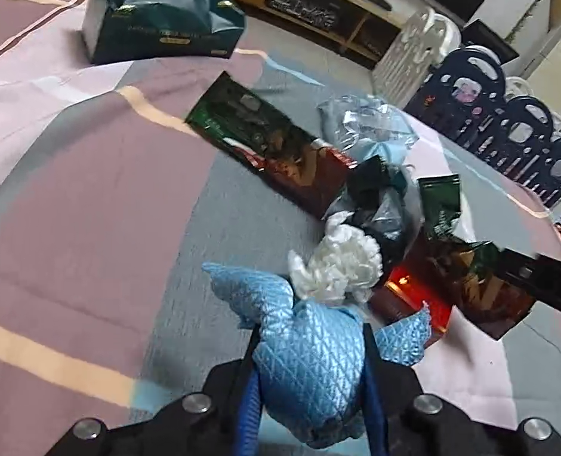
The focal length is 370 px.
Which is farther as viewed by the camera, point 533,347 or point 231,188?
point 533,347

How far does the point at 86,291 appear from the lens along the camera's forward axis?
6.60 inches

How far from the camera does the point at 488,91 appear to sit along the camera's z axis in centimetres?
134.5

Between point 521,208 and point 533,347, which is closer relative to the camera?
point 533,347

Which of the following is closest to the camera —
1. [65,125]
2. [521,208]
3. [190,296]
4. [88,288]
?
[88,288]

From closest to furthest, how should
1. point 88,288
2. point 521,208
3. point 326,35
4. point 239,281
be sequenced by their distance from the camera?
point 239,281 < point 88,288 < point 521,208 < point 326,35

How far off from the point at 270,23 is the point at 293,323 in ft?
7.65

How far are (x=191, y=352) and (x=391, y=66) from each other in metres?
2.02

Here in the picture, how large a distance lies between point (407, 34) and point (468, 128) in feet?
2.23

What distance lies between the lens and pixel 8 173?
7.04 inches

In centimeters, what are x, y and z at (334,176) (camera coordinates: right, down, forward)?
(3.9, -3.8, 26.2)

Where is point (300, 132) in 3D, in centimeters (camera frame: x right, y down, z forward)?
(1.4, -7.1, 26.9)

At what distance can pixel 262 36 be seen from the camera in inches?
72.08

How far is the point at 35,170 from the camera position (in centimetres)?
19.4

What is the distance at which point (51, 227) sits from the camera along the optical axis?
18.0 centimetres

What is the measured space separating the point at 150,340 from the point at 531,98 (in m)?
1.79

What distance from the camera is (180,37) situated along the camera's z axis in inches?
12.44

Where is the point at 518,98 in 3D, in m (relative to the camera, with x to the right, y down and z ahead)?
(1.061, -0.606, 1.333)

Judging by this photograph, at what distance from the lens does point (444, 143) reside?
1.714 ft

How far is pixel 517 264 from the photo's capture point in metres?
0.17

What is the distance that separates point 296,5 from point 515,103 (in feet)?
4.47

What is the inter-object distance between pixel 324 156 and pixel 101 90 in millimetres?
191
